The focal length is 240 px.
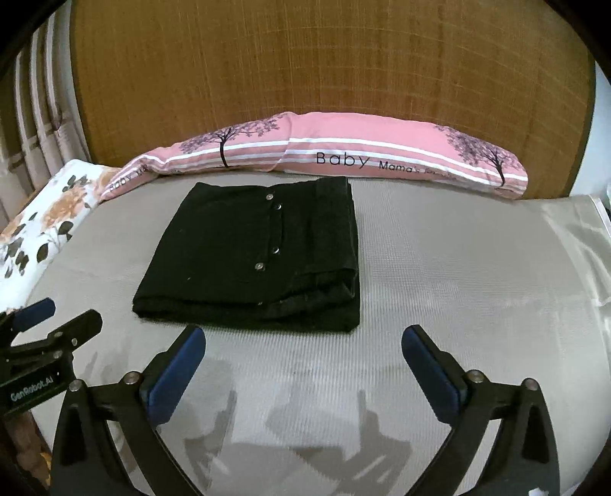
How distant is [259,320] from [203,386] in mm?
84

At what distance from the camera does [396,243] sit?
0.968 ft

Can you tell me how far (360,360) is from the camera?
0.193 meters

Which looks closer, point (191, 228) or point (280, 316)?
point (280, 316)

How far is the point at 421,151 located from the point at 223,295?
0.408 metres

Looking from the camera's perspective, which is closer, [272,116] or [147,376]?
[147,376]

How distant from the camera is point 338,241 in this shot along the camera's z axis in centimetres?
22.6

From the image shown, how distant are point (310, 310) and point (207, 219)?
7.22 inches

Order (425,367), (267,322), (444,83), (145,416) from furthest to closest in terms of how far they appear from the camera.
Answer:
1. (444,83)
2. (267,322)
3. (425,367)
4. (145,416)

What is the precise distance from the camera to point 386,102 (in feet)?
1.475

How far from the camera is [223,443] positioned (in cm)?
14.1

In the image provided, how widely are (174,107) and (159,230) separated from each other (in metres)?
0.459

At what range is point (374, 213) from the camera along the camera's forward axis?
0.342m

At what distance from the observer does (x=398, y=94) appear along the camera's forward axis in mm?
427

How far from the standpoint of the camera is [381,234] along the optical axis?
310mm

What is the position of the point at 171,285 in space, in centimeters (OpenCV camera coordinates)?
(-14.2, 2.9, 22.3)

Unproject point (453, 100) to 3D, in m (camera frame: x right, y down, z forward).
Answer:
(0.366, -0.390, 0.391)

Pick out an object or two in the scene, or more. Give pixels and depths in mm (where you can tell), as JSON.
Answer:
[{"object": "wooden headboard", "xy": [325, 57], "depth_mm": 400}, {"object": "long pink pillow", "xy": [325, 160], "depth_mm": 403}, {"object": "floral pillow", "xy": [42, 214]}, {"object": "grey mattress", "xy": [458, 267], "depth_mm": 260}]
